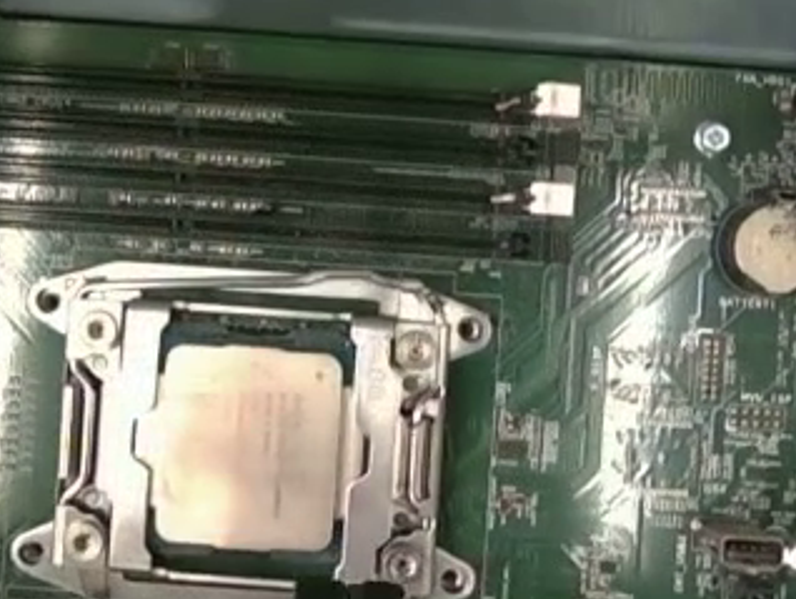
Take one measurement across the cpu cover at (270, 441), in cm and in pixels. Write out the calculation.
Physical size ≈ 8.2 cm
Edges: (64, 431), (442, 451)
Size in the image = sqrt((442 - 64)^2 + (451 - 431)^2) = 379 px
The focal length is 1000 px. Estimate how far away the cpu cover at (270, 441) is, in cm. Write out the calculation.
Distance from the camera = focal length * physical size / size in the image = 1000 * 8.2 / 379 = 21.6 cm
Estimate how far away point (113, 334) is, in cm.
21.5
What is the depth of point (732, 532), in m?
0.21
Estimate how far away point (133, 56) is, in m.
0.22
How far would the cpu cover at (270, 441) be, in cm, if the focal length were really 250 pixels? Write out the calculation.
Distance from the camera = focal length * physical size / size in the image = 250 * 8.2 / 379 = 5.4 cm
